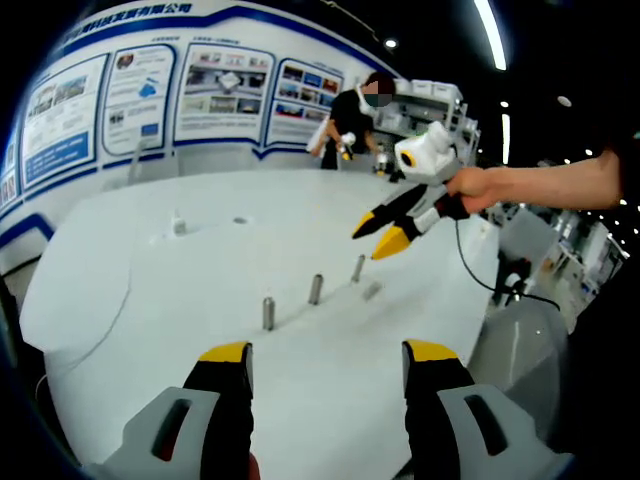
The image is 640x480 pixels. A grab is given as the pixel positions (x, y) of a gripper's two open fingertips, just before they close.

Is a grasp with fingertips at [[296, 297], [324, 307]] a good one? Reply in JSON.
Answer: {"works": false, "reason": "misses"}

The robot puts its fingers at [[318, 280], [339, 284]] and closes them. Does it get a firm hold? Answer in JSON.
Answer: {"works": false, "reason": "misses"}

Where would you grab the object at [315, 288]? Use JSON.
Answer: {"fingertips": [[306, 298], [324, 284]]}

